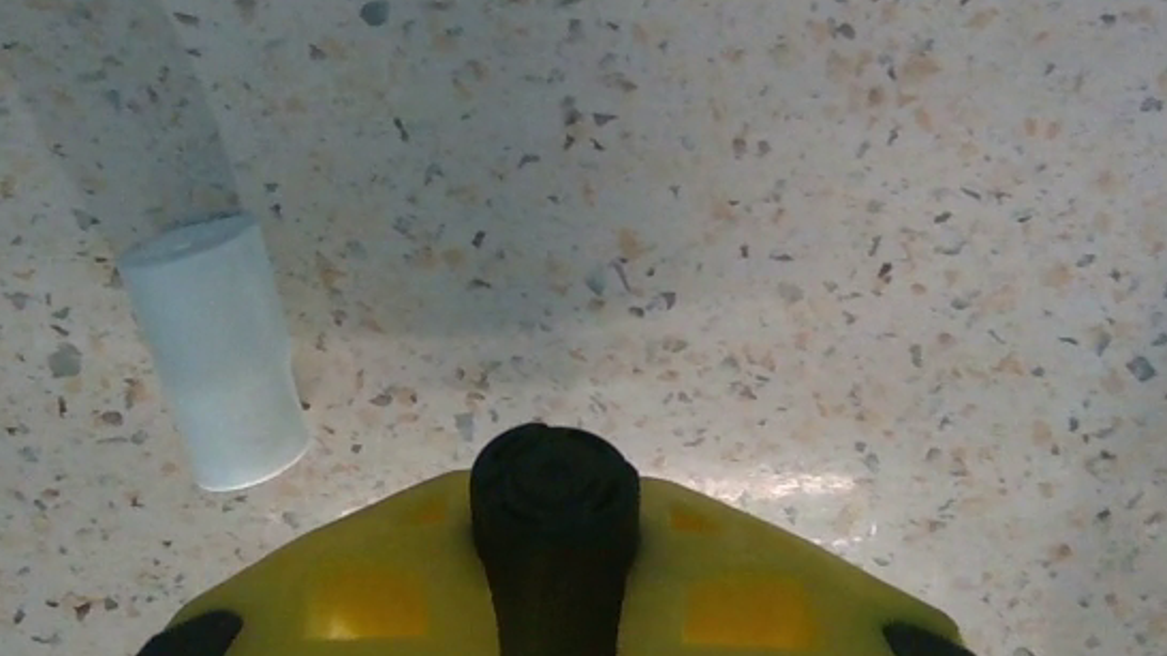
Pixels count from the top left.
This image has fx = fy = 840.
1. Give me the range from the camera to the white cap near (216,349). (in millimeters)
108 mm.
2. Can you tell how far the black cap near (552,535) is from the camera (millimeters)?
74 mm.
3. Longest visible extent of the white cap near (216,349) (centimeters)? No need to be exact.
4 cm.
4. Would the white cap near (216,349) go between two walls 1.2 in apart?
Yes.
